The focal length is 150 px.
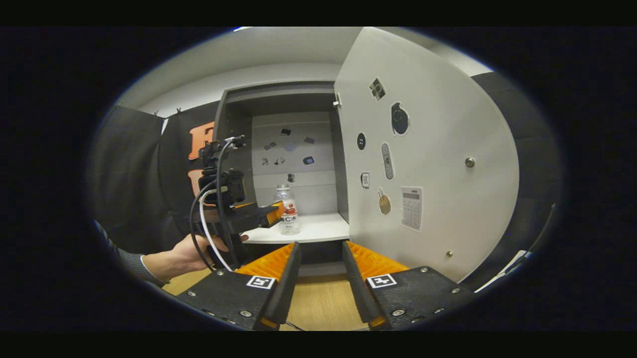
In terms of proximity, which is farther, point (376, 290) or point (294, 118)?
point (294, 118)

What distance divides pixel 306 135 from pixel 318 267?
0.73 m

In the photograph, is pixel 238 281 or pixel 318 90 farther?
pixel 318 90

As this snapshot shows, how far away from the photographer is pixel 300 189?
76.6 centimetres

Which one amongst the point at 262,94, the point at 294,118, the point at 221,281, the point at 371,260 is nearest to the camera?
the point at 221,281

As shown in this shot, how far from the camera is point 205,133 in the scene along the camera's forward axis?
2.304 ft

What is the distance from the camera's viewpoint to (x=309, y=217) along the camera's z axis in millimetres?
728

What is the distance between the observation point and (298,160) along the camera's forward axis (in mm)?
745

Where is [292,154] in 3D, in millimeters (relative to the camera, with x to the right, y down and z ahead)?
(-134, -207, 737)

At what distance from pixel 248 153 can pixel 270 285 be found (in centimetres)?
72.6

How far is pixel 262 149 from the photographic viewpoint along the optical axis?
0.71 metres

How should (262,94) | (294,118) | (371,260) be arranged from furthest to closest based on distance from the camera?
(294,118) → (262,94) → (371,260)

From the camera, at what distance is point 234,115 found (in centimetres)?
43.6

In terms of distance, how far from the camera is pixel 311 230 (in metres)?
0.54

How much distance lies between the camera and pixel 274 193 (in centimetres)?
75.3

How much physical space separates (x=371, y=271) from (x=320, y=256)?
0.67 metres

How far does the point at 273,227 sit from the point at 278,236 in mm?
107

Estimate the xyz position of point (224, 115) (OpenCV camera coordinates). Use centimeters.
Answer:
(-32.0, -29.2, 36.0)

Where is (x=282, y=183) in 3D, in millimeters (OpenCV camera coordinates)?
(-182, -44, 751)

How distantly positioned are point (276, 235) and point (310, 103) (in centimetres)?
62.9

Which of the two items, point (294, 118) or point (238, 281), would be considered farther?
point (294, 118)

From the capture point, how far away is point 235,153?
51.6 cm
